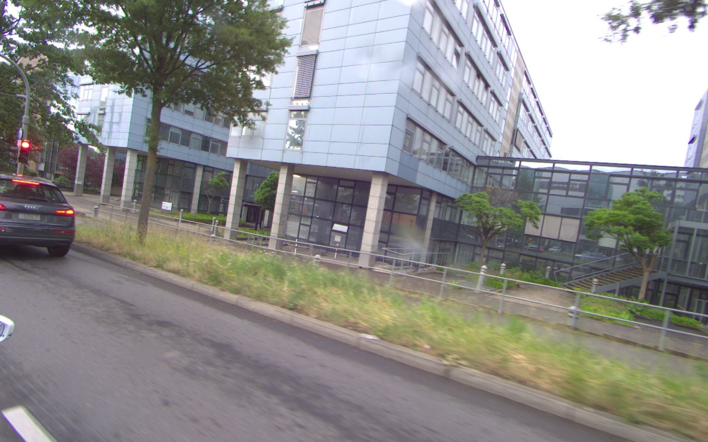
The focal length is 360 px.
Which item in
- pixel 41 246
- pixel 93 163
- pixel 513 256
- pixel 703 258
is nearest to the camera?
pixel 41 246

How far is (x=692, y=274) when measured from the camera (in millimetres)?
23942

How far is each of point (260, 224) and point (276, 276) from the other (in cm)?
3780

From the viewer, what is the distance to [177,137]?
46119mm

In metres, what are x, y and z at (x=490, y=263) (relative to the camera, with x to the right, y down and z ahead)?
(11.66, 2.71, 31.33)

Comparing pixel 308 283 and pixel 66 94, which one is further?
pixel 66 94

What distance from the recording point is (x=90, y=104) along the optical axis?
4180cm

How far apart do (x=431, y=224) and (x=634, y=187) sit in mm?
14440

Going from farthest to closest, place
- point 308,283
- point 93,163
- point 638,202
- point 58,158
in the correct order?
point 93,163
point 58,158
point 638,202
point 308,283

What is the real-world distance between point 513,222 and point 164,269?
18916 millimetres

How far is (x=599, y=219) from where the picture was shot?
20164 mm

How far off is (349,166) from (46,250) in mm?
14712

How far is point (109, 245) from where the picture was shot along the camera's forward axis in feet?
30.6

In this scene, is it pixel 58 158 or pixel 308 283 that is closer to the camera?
pixel 308 283

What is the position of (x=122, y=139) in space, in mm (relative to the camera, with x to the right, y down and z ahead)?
(-23611, -8941, 36910)

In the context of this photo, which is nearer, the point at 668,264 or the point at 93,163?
the point at 668,264

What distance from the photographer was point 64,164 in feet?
167

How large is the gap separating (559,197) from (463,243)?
327 inches

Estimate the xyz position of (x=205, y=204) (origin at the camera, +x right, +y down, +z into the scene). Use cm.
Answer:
(-1873, -318, 4532)

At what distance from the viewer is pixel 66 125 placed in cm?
2067

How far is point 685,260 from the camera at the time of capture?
21132mm

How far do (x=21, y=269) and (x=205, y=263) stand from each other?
10.2ft

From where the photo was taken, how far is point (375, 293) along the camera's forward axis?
7.38 m
